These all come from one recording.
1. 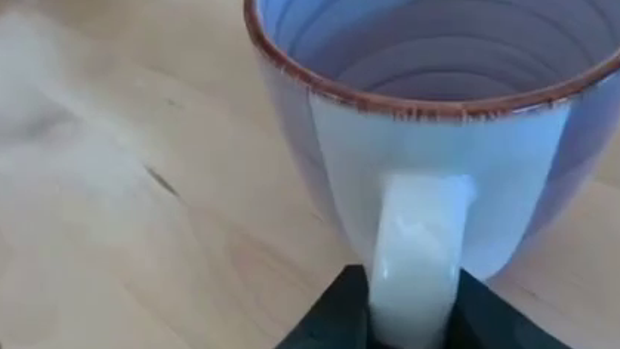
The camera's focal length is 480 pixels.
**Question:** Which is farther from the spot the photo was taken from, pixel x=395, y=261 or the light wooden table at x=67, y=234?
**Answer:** The light wooden table at x=67, y=234

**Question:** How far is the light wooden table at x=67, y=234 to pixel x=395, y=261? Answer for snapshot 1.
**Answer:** About 181 mm

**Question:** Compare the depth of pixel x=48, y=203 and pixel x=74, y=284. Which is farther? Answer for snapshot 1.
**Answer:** Pixel x=48, y=203

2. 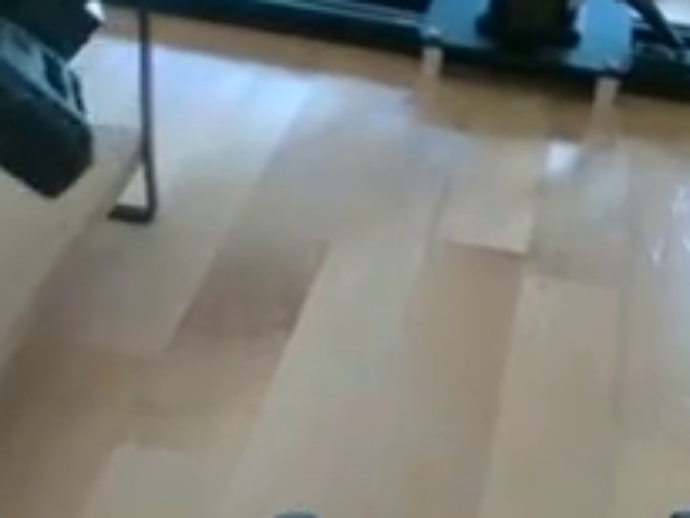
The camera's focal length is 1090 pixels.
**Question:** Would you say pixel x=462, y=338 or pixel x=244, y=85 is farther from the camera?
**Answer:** Pixel x=244, y=85

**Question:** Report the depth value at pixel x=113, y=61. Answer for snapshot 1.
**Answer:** About 296 mm

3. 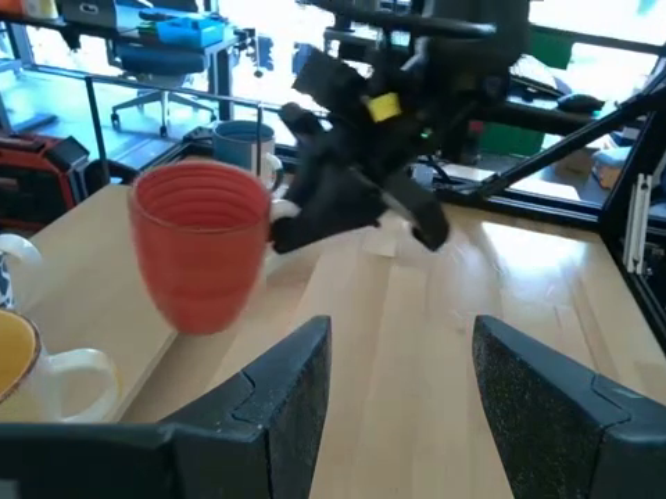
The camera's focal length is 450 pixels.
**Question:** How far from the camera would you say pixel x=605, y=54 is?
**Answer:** About 3148 mm

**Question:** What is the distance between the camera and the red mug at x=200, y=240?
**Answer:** About 266 mm

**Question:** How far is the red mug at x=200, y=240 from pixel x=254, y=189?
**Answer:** About 72 mm

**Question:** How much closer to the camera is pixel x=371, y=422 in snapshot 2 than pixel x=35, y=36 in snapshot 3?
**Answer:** 3175 mm

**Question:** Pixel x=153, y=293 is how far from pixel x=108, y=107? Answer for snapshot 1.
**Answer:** About 123 mm

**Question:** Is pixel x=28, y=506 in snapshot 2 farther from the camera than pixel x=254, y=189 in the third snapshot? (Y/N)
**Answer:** Y

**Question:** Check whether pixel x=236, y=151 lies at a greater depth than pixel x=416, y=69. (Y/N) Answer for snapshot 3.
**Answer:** Y

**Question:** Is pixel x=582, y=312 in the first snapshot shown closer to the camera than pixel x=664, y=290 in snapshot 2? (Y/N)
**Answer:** Y

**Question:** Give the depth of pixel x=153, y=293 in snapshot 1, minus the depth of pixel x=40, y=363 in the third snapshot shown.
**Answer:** -46 mm

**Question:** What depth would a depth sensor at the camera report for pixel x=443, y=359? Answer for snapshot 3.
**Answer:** About 458 mm

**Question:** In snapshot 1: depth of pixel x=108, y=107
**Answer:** About 269 mm

